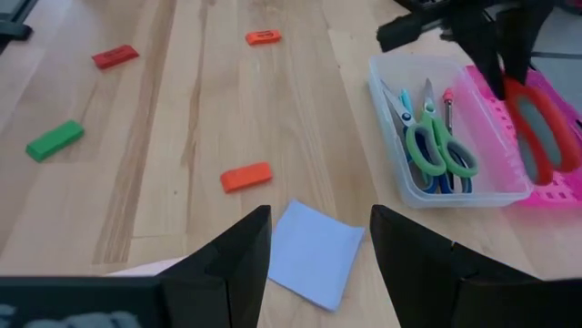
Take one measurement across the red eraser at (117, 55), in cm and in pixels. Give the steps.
Actual size ≈ 4.7 cm
Edge pixels: (96, 63), (133, 50)
Size in the image = √((133 - 96)² + (63 - 50)²) = 39 px
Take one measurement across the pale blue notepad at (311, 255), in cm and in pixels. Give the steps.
Actual size ≈ 7.4 cm
Edge pixels: (296, 293), (327, 217)
Size in the image = √((327 - 296)² + (293 - 217)²) = 82 px
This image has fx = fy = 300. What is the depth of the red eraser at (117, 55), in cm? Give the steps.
Distance from the camera = focal length × actual size / size in the image = 300 × 4.7 / 39 = 36.2 cm
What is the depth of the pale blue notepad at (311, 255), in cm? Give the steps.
Distance from the camera = focal length × actual size / size in the image = 300 × 7.4 / 82 = 27.1 cm
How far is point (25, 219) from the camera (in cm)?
24.7
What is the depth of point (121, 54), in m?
0.365
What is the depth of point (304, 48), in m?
0.432
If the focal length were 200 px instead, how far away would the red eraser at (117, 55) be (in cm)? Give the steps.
Distance from the camera = focal length × actual size / size in the image = 200 × 4.7 / 39 = 24.1 cm
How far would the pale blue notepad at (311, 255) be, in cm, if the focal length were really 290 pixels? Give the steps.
Distance from the camera = focal length × actual size / size in the image = 290 × 7.4 / 82 = 26.2 cm
